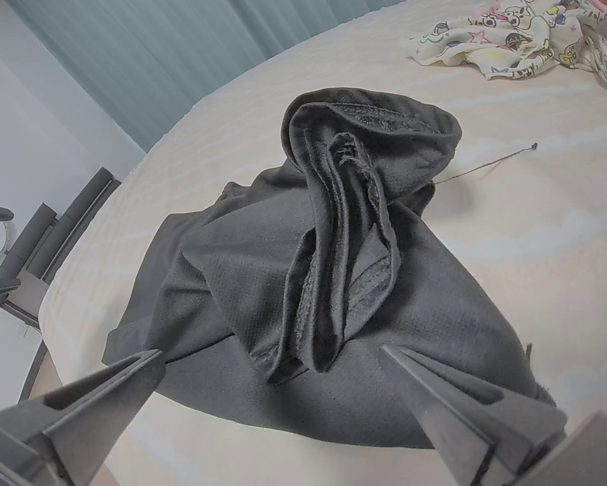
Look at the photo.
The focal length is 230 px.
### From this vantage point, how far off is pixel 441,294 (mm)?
I'd say 105 mm.

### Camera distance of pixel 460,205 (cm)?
Depth: 13.7 cm.

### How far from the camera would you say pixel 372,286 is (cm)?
It's 10.6 cm away.

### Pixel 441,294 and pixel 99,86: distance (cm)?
Roughly 273.7 cm in a straight line.

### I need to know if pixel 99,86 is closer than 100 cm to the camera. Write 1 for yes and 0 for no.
0

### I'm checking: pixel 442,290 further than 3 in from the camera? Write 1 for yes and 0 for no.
1

